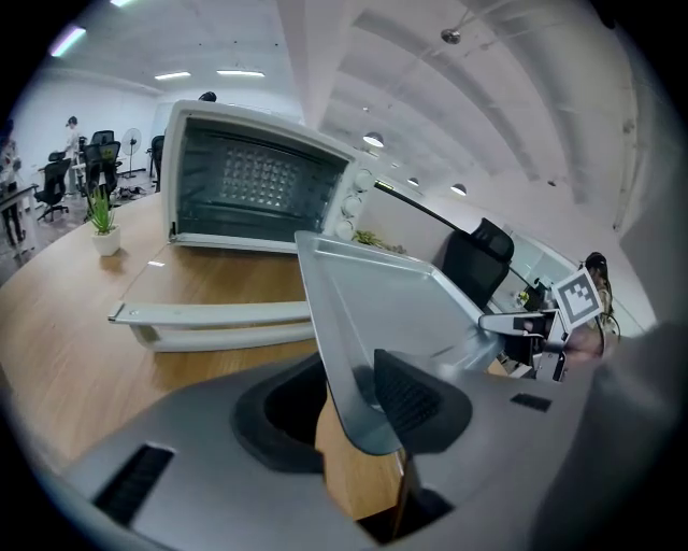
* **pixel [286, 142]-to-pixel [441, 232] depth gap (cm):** 57.6
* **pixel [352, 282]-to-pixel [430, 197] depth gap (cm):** 521.1
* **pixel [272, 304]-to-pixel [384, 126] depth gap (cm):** 346.3
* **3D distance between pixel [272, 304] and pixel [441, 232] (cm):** 93.7
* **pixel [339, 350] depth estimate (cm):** 10.1
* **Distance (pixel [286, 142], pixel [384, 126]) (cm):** 534.9
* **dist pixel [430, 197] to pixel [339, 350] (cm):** 678.5
